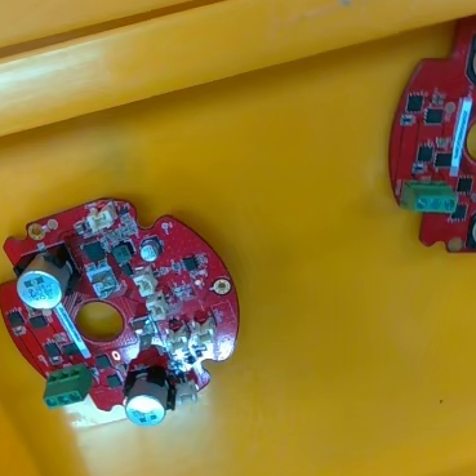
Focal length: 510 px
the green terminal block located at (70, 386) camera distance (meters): 0.197
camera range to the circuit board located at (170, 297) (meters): 0.189
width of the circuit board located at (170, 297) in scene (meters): 0.089
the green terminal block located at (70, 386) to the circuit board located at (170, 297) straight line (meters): 0.054
